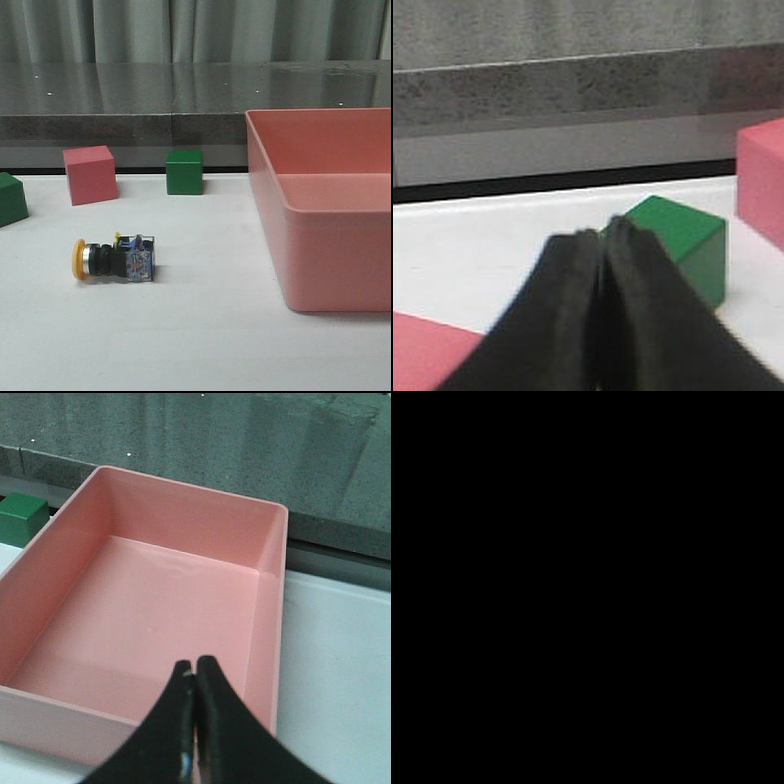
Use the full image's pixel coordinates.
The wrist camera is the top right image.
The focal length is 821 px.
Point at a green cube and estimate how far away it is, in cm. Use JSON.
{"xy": [686, 244], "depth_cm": 39.6}
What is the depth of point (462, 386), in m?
0.074
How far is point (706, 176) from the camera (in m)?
0.559
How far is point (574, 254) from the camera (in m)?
0.104
